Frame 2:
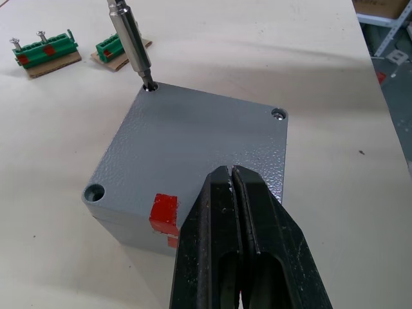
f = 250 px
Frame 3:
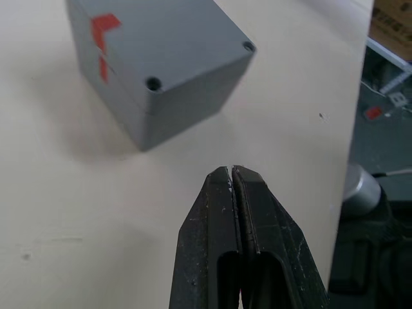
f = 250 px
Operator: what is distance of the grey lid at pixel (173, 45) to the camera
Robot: Approx. 12.2 centimeters.
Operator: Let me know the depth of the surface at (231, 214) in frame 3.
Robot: Approx. 6.7 centimeters.
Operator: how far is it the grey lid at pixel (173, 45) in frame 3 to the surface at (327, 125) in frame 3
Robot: Approx. 16.7 centimeters.
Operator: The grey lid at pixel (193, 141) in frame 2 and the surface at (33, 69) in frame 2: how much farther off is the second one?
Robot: Approx. 9.7 centimeters.
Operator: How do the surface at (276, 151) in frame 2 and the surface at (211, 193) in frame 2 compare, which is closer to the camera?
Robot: The surface at (211, 193) in frame 2.
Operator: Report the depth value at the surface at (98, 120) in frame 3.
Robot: Approx. 16.0 centimeters.
